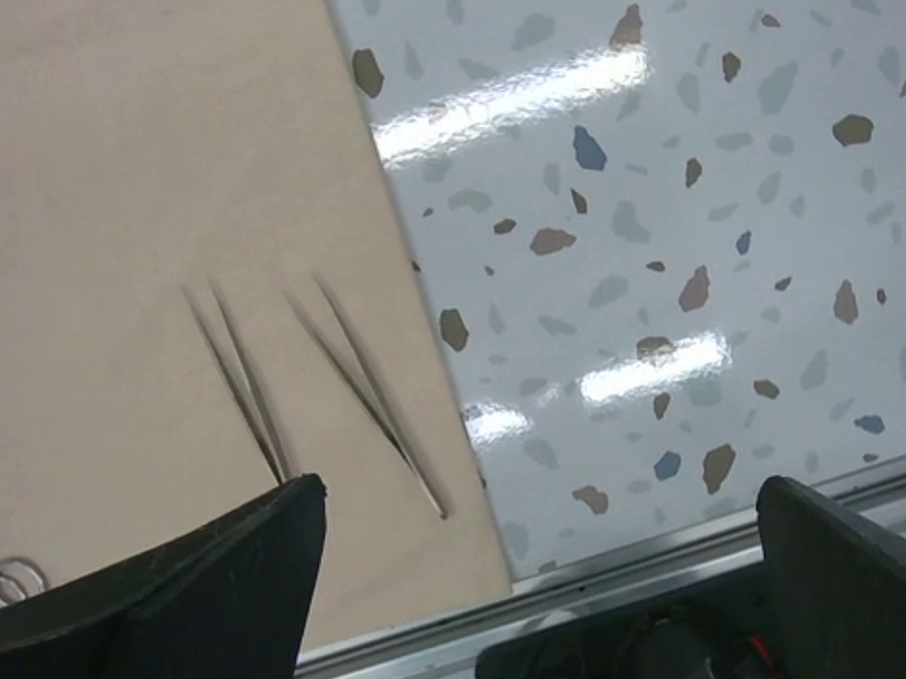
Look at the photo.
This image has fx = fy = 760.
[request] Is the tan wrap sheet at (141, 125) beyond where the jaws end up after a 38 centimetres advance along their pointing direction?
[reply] no
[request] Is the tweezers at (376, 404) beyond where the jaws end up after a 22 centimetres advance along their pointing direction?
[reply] no
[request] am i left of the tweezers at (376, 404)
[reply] no
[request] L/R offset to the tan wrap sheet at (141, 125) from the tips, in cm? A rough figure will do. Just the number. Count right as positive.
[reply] -18
